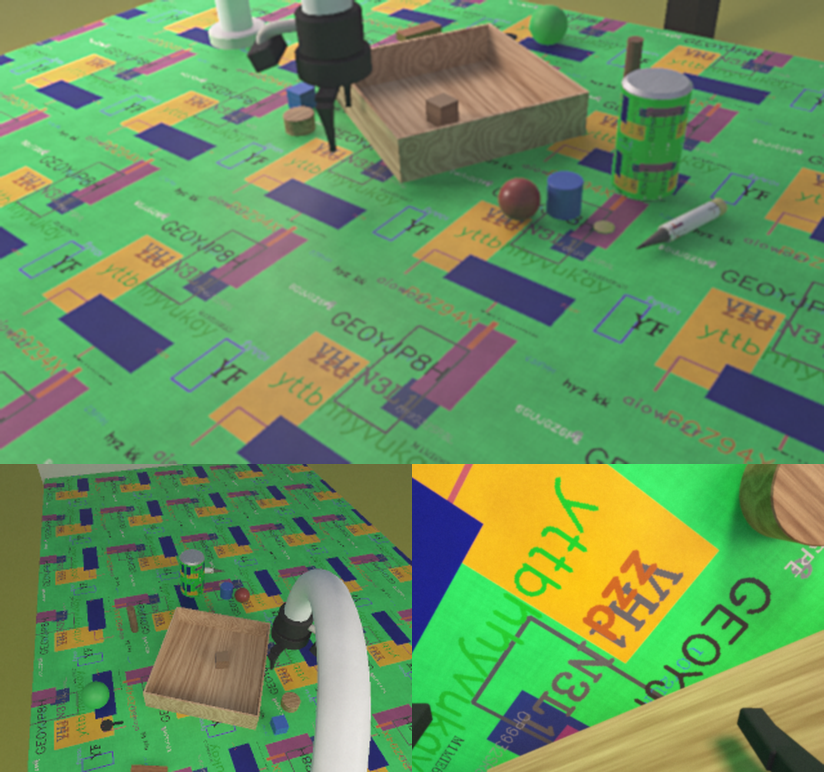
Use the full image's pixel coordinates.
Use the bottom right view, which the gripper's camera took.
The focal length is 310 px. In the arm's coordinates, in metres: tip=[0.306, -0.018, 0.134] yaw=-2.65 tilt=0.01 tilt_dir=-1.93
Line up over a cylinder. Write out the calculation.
Cylinder: at (787, 488)
Where the gripper would land: (584, 650)
Gap right in the image ≈ 0.061 m
Gap up in the image ≈ 0.068 m
Image right, in the arm's axes = (cos(yaw), sin(yaw)) = (cos(-2.65), sin(-2.65)) = (-0.882, -0.472)
Image up, in the arm's axes = (-sin(yaw), cos(yaw)) = (0.472, -0.882)
Move = gap right × image right + gap up × image up = 0.061 × (-0.882, -0.472) + 0.068 × (0.472, -0.882) = (-0.022, -0.089) m
Goal = tip + move = (0.306, -0.018) + (-0.022, -0.089) = (0.284, -0.107) m
Distance to move = √((-0.022)² + (-0.089)²) = 0.092 m
Lined up before the move (within 0.02 m)? 0.092 ≥ 0.02, so no
